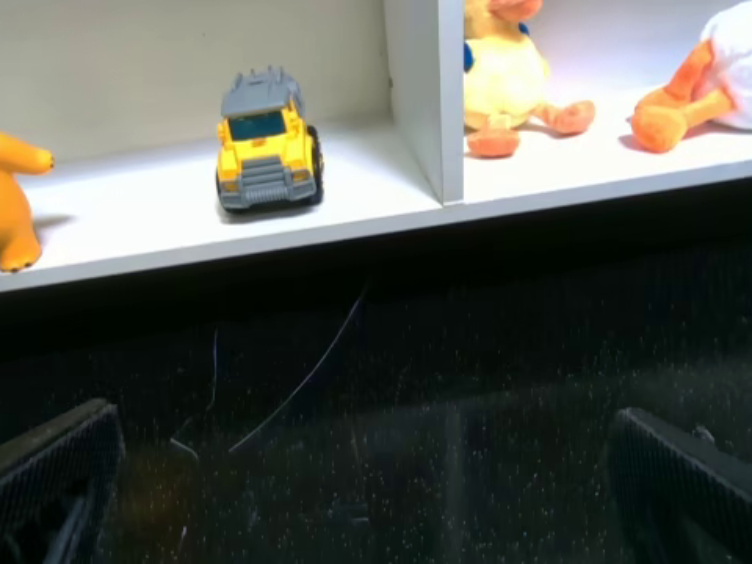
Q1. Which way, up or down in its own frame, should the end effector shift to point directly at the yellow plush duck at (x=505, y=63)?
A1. Shift up.

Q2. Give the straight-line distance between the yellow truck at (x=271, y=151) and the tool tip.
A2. Distance is 225 mm.

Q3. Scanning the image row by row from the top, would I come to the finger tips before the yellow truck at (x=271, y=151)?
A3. No.

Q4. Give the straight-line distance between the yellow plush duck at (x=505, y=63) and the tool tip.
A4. Distance is 327 mm.

